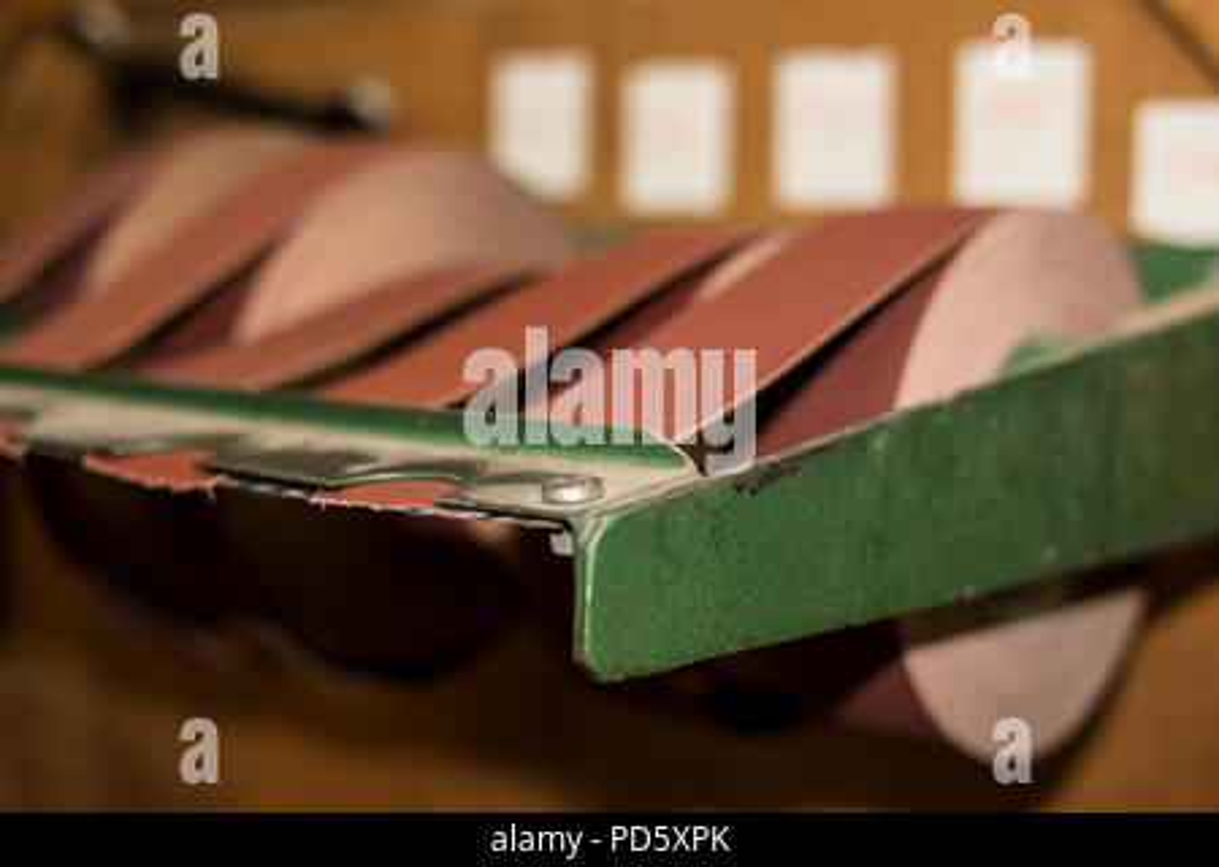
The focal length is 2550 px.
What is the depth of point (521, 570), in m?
0.751
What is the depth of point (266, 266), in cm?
82.1
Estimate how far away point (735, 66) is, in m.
0.906
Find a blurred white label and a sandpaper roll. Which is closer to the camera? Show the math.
Blurred white label: at (1022, 125), depth ≈ 84.0 cm
Sandpaper roll: at (887, 372), depth ≈ 67.5 cm
Compare the depths: 67.5 < 84.0
Answer: sandpaper roll
